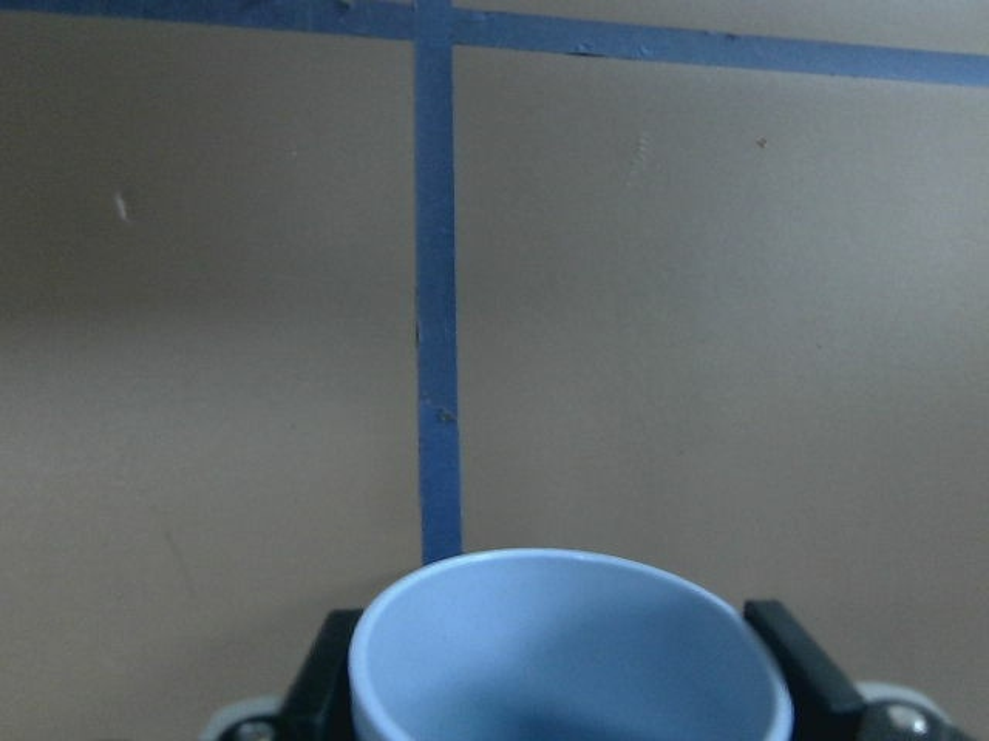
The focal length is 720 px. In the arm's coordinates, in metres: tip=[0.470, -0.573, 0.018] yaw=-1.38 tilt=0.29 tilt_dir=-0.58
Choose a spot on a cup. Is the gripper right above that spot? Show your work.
Cup: at (527, 644)
Where the gripper would land: (548, 628)
Gap right in the picture ≈ -0.004 m
Gap up in the picture ≈ -0.003 m
Picture right, in the arm's axes = (cos(yaw), sin(yaw)) = (cos(-1.38), sin(-1.38)) = (0.190, -0.982)
Picture up, in the arm's axes = (-sin(yaw), cos(yaw)) = (0.982, 0.190)
Move = gap right × picture right + gap up × picture up = -0.004 × (0.190, -0.982) + (-0.003) × (0.982, 0.190) = (-0.004, 0.003) m
New position = tip + move = (0.470, -0.573) + (-0.004, 0.003) = (0.466, -0.570) m
Distance to move = √((-0.004)² + 0.003²) = 0.005 m
Lined up (within 0.02 m)? 0.005 < 0.02, so yes
